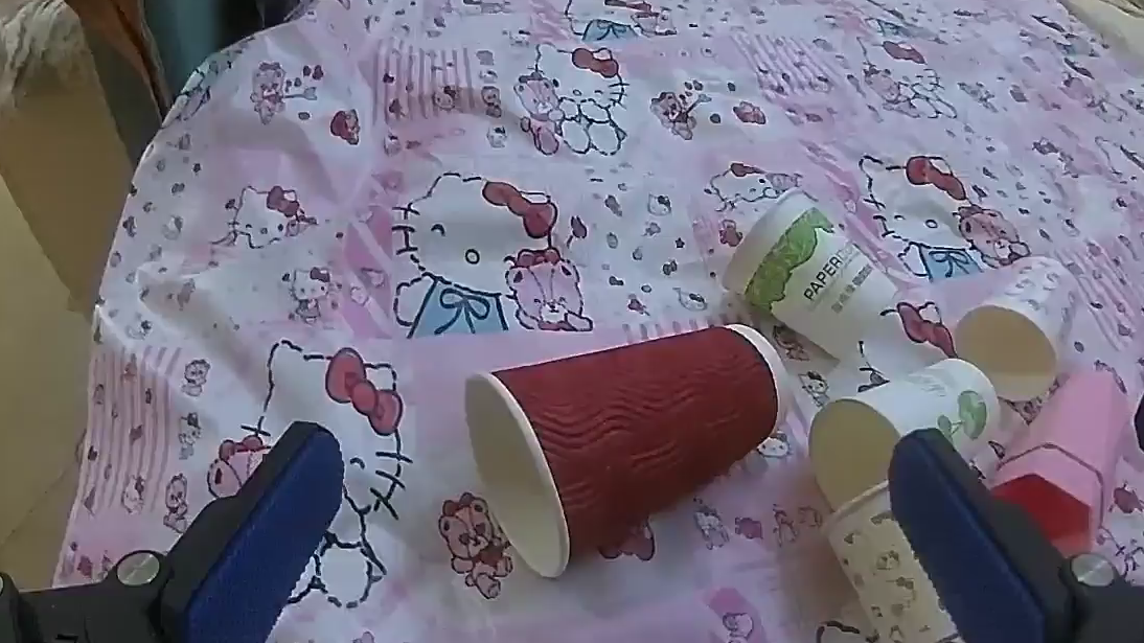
gripper aperture needed for the tall dark-red ribbed paper cup at column 632, row 444?
Answer: Approximately 7.0 centimetres.
